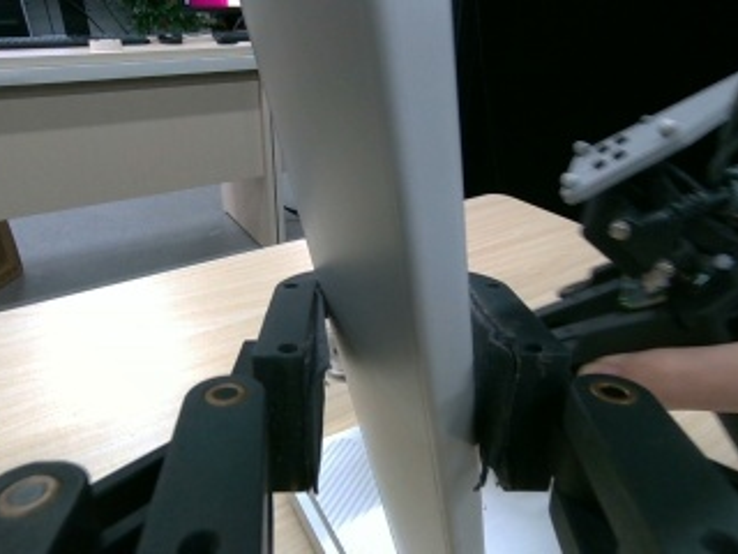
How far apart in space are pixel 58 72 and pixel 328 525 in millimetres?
1449

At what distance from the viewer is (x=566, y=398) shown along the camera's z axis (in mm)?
74

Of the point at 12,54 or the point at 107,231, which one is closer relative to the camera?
the point at 12,54

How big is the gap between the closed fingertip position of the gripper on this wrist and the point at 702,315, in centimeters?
12.6

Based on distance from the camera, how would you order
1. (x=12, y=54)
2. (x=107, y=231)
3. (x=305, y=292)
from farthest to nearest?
(x=107, y=231), (x=12, y=54), (x=305, y=292)

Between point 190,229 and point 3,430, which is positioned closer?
point 3,430

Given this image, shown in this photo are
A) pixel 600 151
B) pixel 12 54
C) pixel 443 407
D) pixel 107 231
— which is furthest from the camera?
pixel 107 231

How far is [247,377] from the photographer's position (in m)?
0.07

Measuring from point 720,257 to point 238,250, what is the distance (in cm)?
191.3

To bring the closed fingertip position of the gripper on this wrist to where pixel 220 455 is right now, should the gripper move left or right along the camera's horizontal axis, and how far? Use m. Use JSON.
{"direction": "left", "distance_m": 0.022}

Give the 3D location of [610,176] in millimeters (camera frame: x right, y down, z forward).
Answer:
(83, -35, 176)

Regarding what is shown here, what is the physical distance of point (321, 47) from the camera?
63mm

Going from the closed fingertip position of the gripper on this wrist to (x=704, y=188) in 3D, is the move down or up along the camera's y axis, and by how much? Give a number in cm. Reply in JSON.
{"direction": "up", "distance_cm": 3.7}

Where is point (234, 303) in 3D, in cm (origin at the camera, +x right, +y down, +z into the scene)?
(-12.2, 2.4, 44.7)

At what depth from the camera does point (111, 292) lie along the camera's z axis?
0.46 metres

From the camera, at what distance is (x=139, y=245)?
199.0cm

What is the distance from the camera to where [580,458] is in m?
0.07

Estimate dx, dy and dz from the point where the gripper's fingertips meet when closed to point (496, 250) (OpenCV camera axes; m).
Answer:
(0.135, -0.037, 0.443)

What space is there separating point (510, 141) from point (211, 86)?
3.003 feet

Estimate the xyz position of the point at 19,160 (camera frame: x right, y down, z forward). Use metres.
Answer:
(-0.958, -0.319, 1.323)

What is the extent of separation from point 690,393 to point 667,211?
62mm

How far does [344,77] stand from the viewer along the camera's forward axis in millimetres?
61

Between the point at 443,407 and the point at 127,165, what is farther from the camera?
the point at 127,165

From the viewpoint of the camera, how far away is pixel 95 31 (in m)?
1.73

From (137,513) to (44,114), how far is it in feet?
5.16

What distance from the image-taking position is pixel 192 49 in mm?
1462

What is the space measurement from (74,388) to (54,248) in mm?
1931
